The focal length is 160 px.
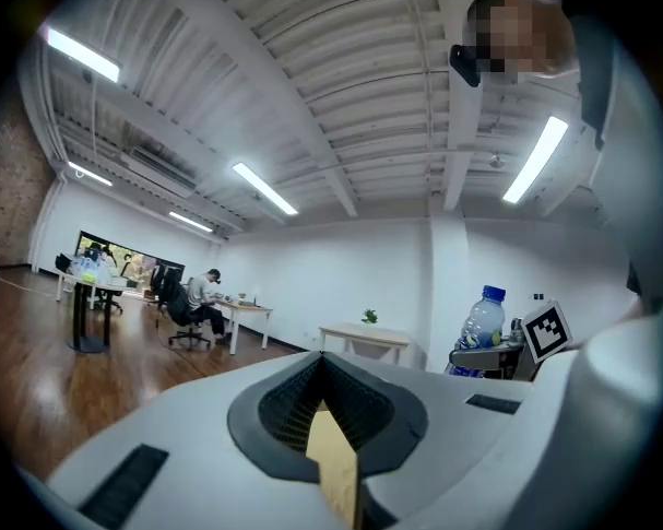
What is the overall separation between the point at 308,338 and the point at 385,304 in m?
1.47

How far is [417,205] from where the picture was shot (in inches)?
96.78

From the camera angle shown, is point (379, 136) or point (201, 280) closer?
point (379, 136)

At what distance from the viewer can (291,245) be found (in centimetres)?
342.3

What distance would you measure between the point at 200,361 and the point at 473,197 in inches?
177.05

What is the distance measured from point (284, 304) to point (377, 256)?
1.99 meters

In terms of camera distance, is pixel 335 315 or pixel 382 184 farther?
pixel 335 315

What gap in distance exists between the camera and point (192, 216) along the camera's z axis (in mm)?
3792

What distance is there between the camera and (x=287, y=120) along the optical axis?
1257 millimetres

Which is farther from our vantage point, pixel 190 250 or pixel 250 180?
pixel 190 250

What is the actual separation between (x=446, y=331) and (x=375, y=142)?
2.50 meters

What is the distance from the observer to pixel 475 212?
2.04 m

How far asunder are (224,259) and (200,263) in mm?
995

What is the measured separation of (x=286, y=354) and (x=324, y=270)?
1.63 m

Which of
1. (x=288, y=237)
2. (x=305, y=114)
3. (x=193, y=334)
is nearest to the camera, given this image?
(x=305, y=114)

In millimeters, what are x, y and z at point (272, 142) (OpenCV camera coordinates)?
(-753, -1601, 1794)

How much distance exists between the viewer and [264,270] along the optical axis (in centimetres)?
358.9

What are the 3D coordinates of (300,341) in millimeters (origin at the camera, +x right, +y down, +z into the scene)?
(-557, 1414, 2854)

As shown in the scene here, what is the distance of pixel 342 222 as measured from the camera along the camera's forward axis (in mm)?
2970

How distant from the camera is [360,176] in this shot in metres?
2.27

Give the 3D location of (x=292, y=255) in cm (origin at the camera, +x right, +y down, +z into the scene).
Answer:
(-81.2, -20.5, 335.1)

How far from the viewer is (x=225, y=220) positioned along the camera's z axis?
3.72 metres

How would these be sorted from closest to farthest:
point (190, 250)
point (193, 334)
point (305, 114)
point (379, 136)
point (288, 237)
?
point (305, 114) < point (379, 136) < point (193, 334) < point (288, 237) < point (190, 250)
